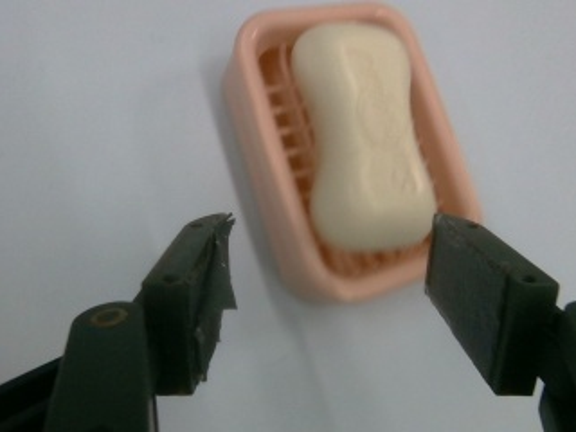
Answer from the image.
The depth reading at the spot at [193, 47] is 179 mm.
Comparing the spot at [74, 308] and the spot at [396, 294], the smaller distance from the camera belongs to the spot at [74, 308].
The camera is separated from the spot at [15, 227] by 149 mm.
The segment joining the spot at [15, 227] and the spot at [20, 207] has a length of 8 mm.
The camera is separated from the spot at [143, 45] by 174 mm.
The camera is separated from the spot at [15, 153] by 153 mm.
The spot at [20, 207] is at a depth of 150 mm.
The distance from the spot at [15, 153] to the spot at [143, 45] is 70 mm.
